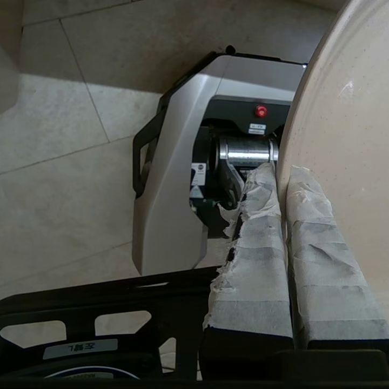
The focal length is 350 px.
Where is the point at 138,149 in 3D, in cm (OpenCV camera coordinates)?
(-13.0, -10.7, 86.3)

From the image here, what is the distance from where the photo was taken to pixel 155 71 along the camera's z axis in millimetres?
1009

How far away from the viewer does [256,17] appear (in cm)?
99.6

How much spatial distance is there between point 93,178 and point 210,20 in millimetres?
563

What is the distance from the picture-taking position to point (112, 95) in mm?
1017

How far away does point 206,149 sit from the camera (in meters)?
0.909

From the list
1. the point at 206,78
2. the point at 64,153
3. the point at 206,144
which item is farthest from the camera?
the point at 64,153

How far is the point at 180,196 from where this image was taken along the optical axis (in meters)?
0.910

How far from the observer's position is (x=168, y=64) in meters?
1.008

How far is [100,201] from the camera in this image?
3.695ft

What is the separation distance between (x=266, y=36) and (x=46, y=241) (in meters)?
0.908

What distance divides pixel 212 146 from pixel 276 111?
0.611 ft

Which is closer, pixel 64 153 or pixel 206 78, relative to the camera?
pixel 206 78

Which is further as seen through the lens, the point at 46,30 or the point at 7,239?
the point at 7,239

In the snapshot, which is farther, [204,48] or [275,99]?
[204,48]

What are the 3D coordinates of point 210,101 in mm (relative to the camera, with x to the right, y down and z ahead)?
(40, -214, 819)

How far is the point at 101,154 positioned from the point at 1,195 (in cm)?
29.4

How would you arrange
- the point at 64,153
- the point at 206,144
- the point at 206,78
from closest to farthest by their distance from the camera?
the point at 206,78 → the point at 206,144 → the point at 64,153

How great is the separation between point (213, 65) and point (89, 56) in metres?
0.372

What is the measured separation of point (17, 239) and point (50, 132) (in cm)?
34.5

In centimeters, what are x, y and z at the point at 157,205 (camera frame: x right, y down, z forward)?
(-8.7, 2.8, 89.1)

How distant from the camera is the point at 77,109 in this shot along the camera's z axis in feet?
3.337

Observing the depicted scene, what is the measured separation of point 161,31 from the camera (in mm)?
975
